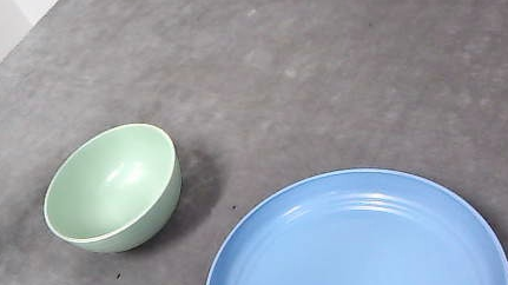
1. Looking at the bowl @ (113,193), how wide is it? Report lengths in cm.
I'd put it at 13.1 centimetres.
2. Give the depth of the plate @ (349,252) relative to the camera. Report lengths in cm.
It's about 39.3 centimetres away.
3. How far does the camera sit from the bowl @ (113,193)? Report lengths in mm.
That's 542 millimetres.
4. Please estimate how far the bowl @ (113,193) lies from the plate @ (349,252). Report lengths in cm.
My estimate is 25.1 centimetres.
